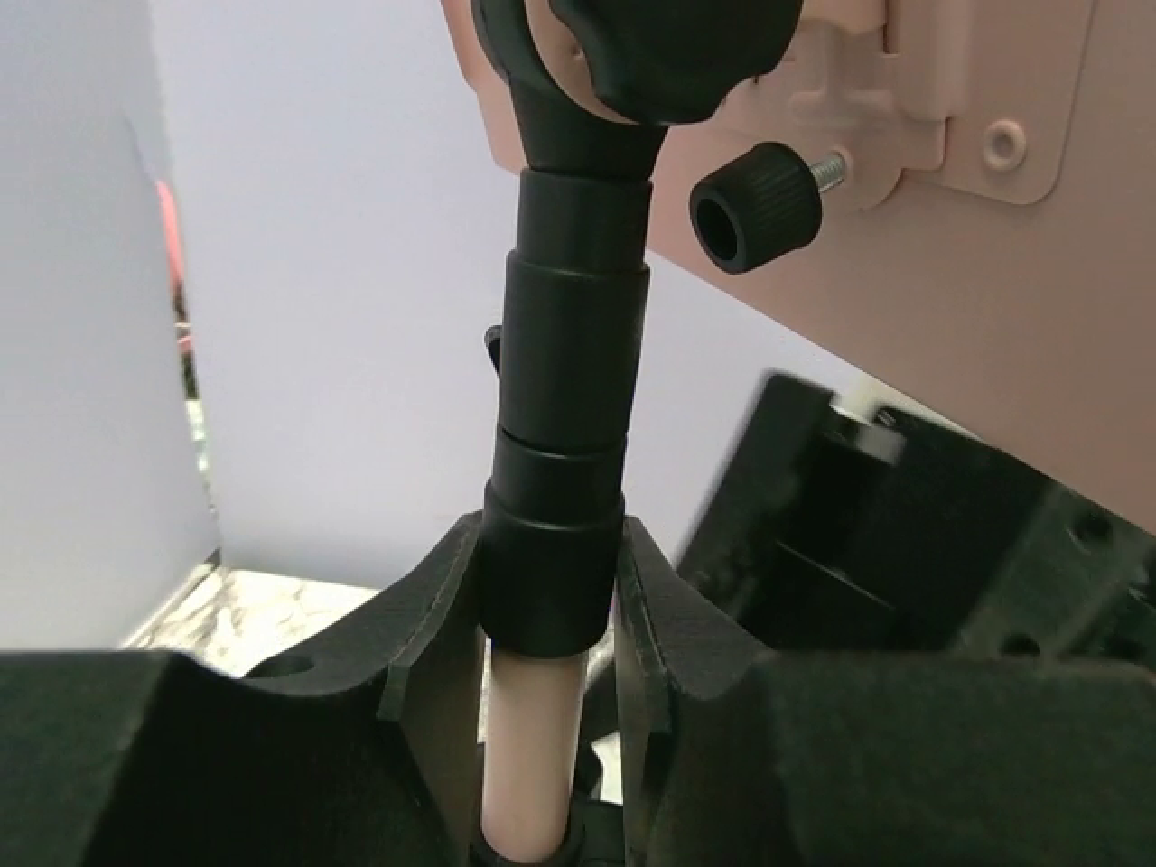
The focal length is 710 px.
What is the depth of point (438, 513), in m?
0.758
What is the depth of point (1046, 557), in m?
0.162
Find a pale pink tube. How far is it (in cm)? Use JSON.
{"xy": [533, 739], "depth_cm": 13.6}
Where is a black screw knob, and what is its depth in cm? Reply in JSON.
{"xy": [757, 203], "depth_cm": 11.8}
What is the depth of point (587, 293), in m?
0.104
